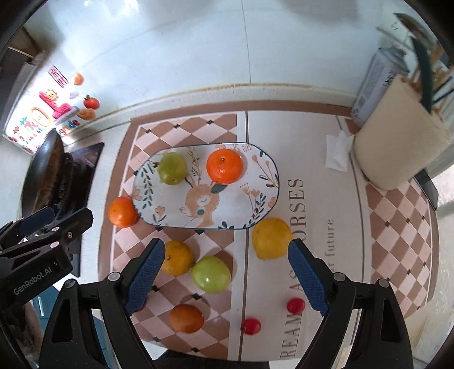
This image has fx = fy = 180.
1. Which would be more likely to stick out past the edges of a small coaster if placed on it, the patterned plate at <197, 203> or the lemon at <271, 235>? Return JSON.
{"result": "the patterned plate"}
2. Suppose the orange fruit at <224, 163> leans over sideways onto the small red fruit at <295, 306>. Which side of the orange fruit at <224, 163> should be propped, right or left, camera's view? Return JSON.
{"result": "right"}
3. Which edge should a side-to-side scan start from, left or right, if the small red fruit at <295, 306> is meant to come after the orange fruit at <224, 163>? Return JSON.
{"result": "left"}
